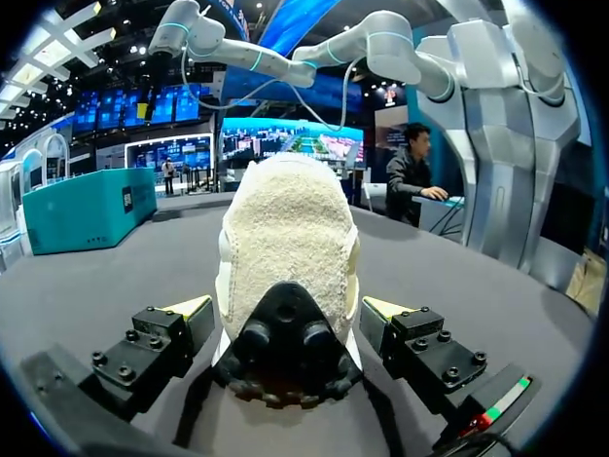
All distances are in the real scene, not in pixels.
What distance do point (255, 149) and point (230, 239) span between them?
95.04 inches

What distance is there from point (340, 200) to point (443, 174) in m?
2.193

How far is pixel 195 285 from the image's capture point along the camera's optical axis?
0.630ft

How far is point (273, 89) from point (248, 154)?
876mm

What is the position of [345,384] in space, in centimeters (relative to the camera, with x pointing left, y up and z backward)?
(-2.3, -8.2, -8.4)

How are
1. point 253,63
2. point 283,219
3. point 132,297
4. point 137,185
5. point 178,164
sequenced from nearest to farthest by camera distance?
point 283,219, point 132,297, point 137,185, point 253,63, point 178,164

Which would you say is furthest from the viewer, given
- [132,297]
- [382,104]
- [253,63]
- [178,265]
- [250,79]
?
[382,104]

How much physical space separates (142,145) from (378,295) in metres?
6.365

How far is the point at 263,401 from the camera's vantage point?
0.075m

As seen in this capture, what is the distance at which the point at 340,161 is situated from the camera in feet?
8.736

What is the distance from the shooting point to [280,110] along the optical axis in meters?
2.707

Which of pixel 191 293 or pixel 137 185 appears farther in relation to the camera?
pixel 137 185

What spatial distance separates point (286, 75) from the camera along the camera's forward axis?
57.9 cm

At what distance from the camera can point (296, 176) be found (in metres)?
0.066

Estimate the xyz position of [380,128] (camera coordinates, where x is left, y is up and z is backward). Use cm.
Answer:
(-179.7, 232.3, -416.4)

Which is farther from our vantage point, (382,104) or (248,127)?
(382,104)

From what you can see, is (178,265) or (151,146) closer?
(178,265)

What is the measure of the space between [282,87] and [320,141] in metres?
0.866

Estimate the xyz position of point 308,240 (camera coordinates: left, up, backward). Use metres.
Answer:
(-0.001, -0.003, -0.061)

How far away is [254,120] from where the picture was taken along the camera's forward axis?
2080 mm

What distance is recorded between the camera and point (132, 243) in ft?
0.918

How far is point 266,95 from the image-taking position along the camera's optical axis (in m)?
2.045

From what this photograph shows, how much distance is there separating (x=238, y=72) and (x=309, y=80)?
1.882 metres
